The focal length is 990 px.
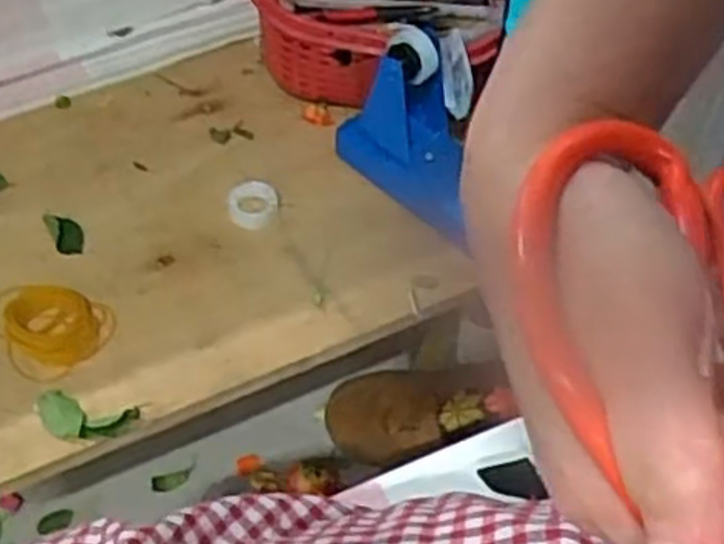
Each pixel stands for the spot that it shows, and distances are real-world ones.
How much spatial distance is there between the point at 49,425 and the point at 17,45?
1.122 feet

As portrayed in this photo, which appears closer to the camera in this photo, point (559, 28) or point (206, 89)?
point (559, 28)

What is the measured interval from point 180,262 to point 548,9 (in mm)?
500

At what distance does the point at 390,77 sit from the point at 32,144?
300mm

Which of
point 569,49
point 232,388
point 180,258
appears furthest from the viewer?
point 180,258

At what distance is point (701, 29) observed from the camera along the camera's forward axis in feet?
0.884

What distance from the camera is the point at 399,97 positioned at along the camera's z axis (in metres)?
0.704

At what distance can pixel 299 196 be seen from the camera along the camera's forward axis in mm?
769

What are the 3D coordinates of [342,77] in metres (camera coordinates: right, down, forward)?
(-0.016, -0.155, 0.791)

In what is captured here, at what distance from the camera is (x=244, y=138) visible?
79.9cm

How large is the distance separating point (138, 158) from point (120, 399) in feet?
0.758

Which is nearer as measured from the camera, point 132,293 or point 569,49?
point 569,49

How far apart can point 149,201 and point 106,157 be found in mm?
60

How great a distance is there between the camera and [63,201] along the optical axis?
750 mm

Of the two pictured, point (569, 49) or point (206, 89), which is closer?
point (569, 49)

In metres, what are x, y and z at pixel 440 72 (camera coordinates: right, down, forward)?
(0.057, -0.144, 0.719)

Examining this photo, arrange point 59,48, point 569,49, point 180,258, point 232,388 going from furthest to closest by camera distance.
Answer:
point 59,48 → point 180,258 → point 232,388 → point 569,49

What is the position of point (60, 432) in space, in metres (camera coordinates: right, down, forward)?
(-0.193, 0.103, 0.622)

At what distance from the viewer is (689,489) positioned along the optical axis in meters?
0.192

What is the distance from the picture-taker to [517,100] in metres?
0.253

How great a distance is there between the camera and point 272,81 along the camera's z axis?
0.853 meters

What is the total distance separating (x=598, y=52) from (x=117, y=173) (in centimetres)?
58.3

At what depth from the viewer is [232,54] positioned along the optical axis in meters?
0.867
